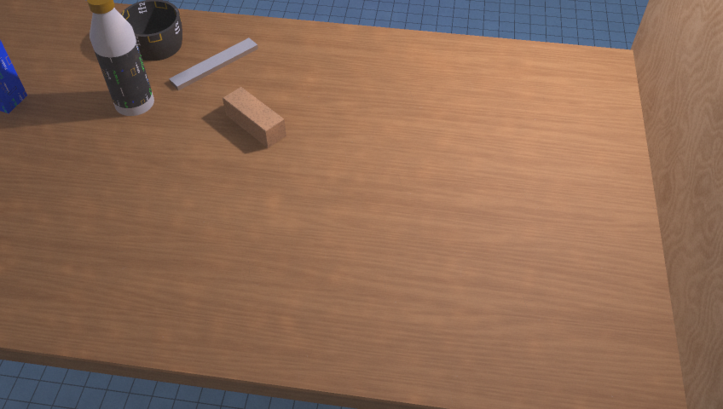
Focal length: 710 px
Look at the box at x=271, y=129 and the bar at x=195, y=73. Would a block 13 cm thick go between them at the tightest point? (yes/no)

No

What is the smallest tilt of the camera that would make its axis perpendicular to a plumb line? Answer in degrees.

51

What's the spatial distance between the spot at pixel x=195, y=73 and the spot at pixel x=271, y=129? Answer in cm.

18

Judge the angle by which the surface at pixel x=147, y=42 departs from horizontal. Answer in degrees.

88

